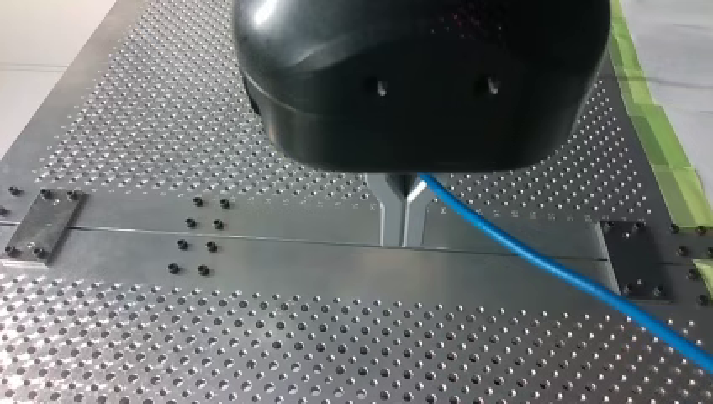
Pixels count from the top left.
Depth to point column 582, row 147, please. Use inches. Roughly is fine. ~25 in
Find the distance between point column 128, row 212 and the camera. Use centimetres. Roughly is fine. ~57 cm
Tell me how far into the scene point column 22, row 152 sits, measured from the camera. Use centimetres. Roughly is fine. ~62 cm
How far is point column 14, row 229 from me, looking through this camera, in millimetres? ~549 mm
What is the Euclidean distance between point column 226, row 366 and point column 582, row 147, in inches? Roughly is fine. ~19 in
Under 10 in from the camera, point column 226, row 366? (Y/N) N
